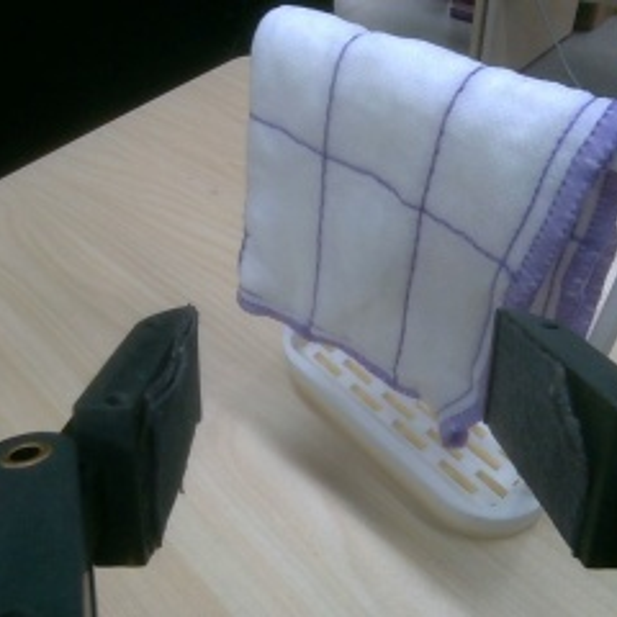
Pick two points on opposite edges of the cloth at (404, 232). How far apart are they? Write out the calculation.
Physical span ≈ 13.7 cm
Endpoints: (249, 189), (600, 288)
Span in the image = √((600 - 249)² + (288 - 189)²) = 365 px
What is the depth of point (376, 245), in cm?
20.2
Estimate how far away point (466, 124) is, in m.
0.155
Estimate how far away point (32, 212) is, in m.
0.481
